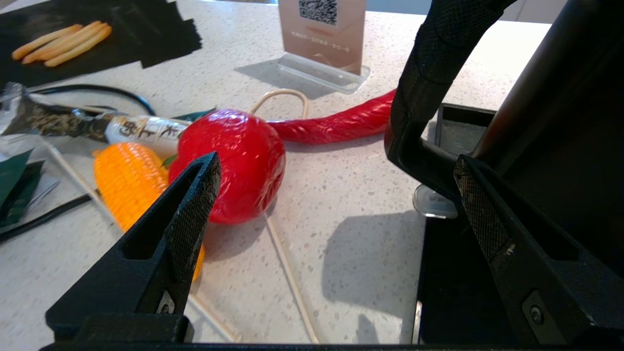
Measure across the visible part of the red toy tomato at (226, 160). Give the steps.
Physical size ≈ 7.2 cm
Edges: (190, 125), (271, 203)
Apparent size = sqrt((271 - 190)^2 + (203 - 125)^2) = 112 px
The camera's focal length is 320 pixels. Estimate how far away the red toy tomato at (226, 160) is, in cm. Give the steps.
Depth = focal length * physical size / apparent size = 320 * 7.2 / 112 = 20.6 cm
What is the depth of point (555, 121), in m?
0.13
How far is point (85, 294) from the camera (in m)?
0.07
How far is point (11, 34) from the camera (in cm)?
44.6
